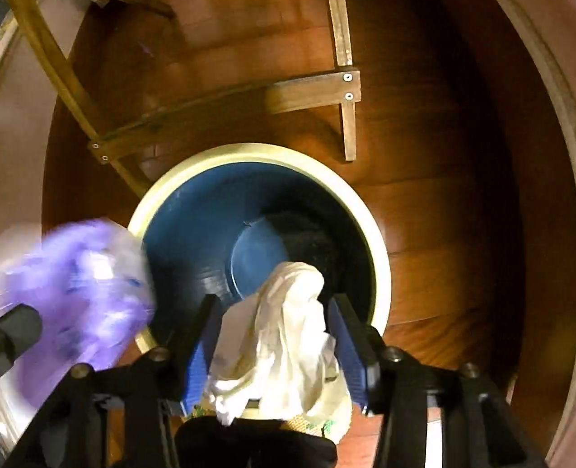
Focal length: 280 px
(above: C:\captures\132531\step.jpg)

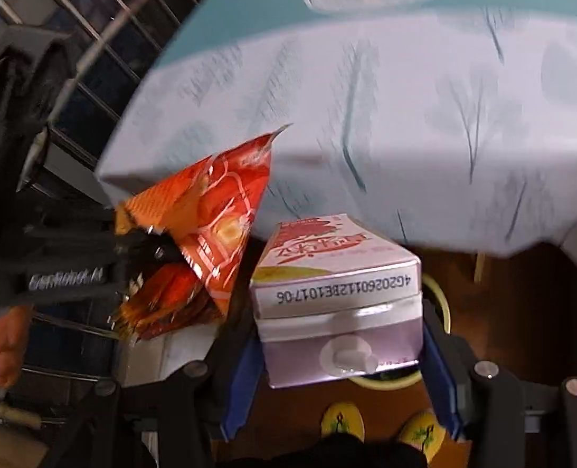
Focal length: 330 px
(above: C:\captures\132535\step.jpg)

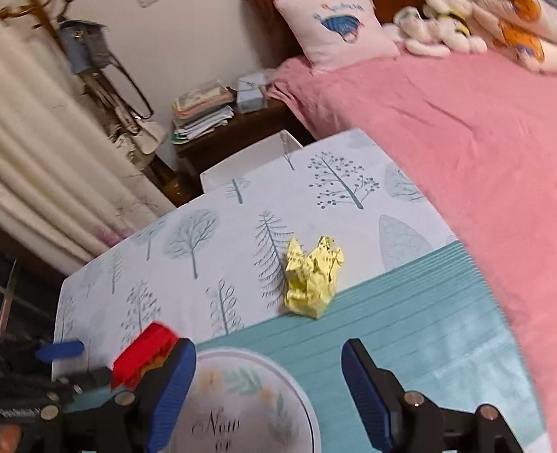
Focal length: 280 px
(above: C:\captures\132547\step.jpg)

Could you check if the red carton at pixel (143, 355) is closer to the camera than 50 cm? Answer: Yes
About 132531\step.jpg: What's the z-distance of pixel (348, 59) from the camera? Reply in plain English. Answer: 27.9 cm or so.
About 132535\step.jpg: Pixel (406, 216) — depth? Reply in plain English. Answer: Its depth is about 28.7 cm.
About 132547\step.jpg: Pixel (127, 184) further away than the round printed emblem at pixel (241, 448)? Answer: Yes
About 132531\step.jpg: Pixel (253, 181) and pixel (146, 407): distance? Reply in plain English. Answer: About 26.0 cm.
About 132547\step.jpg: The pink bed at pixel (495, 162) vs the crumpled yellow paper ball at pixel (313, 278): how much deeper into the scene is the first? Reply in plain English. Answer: Looks like 21.9 cm.
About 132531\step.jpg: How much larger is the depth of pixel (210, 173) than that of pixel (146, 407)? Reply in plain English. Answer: That's about 18.8 cm.
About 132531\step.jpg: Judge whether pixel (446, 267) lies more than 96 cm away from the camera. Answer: No
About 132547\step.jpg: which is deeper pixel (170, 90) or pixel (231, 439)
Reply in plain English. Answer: Pixel (170, 90) is further away.
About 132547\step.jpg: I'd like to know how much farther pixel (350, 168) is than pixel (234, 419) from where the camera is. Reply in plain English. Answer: It's 15.2 cm farther away.
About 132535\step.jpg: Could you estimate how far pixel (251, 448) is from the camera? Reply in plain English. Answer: 80.1 cm or so.
